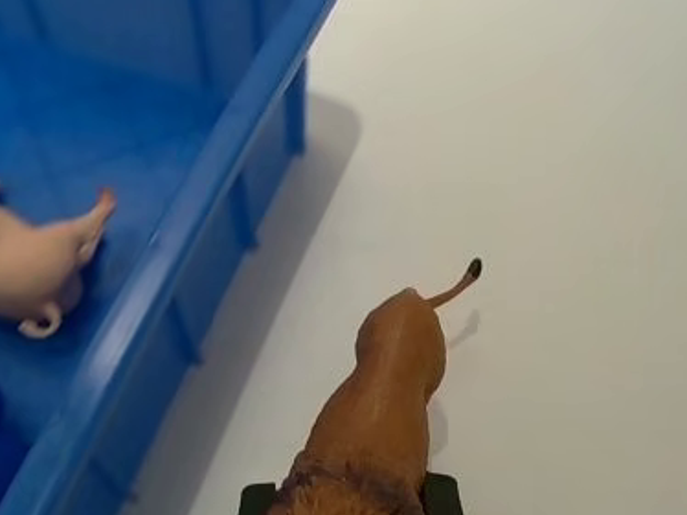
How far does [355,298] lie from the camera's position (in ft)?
0.82

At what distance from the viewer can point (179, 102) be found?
11.50 inches

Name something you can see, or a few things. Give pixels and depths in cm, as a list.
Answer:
- brown lion doll (368, 453): 16.1 cm

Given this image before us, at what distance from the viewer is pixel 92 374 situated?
0.518ft

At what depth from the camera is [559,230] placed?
272 mm

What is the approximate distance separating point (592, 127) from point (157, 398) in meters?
0.20

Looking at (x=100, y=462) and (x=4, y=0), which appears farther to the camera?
(x=4, y=0)

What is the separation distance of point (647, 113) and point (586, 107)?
0.98 inches

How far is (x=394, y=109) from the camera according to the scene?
11.82 inches

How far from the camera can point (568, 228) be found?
27.2 cm

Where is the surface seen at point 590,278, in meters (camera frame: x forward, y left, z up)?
(0.261, -0.088, -0.008)

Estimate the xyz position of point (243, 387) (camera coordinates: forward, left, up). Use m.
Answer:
(0.231, 0.032, -0.042)

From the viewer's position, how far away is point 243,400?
22.9 centimetres

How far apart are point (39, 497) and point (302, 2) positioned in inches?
6.17

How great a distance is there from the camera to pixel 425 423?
0.17 m

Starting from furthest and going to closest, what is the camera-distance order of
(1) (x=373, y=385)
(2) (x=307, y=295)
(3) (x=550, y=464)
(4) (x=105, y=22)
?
(4) (x=105, y=22)
(2) (x=307, y=295)
(3) (x=550, y=464)
(1) (x=373, y=385)

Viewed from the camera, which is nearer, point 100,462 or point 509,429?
point 100,462

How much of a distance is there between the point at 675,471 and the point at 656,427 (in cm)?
1.5
